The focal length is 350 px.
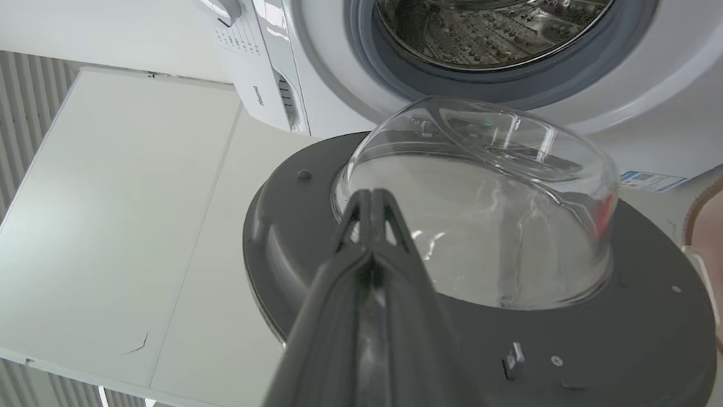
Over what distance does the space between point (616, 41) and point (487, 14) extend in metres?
0.421

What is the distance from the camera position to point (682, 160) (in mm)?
567

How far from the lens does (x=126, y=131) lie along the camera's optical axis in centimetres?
136.4

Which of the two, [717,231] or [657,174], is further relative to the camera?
[657,174]

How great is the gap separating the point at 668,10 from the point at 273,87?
0.524 meters

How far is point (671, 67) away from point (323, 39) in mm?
440

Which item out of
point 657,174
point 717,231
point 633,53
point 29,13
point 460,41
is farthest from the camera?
point 29,13

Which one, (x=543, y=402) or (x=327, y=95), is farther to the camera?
(x=327, y=95)

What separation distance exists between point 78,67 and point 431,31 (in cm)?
184.8

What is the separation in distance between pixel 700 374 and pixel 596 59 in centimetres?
36.0

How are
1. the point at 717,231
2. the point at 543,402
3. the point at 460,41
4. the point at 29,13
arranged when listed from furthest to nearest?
the point at 29,13, the point at 460,41, the point at 717,231, the point at 543,402

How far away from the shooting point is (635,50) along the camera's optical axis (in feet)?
1.307

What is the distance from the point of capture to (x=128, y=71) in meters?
1.538

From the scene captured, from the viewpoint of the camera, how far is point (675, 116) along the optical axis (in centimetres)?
46.7

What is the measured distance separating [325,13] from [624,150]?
0.516 meters

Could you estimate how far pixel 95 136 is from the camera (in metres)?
1.358

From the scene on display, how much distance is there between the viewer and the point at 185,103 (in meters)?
1.423

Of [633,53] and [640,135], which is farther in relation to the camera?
[640,135]

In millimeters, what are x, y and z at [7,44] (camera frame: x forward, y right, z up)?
(1491, -1578, 706)

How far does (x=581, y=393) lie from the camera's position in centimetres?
21.8

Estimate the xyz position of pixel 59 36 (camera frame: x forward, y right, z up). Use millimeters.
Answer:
(1394, -1244, 683)

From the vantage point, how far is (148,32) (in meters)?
1.288

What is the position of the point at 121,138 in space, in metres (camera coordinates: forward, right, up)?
(1.351, -0.923, 0.248)
